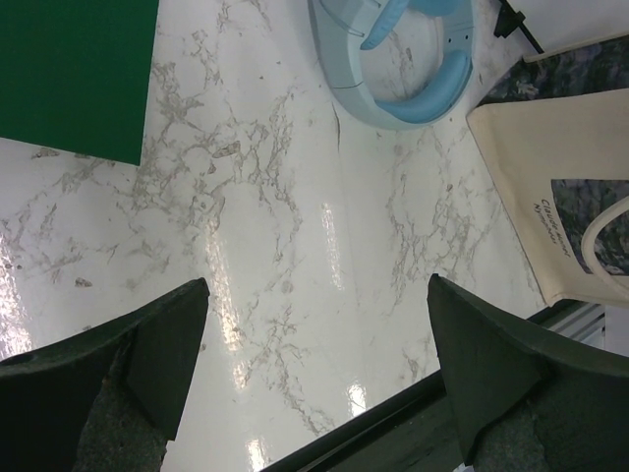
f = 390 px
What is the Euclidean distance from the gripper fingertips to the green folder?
9.1 inches
